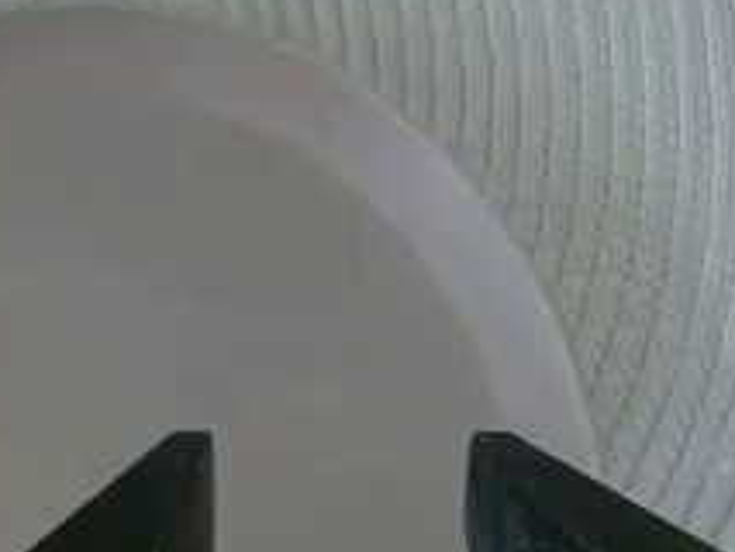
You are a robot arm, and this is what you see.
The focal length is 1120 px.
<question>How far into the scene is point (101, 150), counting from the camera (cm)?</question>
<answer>About 21.3 centimeters.</answer>
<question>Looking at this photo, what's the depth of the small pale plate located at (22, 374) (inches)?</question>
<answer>About 8.0 inches.</answer>
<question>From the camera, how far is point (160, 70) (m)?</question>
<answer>About 0.216 meters.</answer>
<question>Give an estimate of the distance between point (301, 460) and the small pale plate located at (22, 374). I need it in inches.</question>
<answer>About 2.2 inches.</answer>
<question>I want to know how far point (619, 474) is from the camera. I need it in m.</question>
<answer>About 0.196 meters.</answer>
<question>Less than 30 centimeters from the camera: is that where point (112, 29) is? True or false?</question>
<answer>True.</answer>
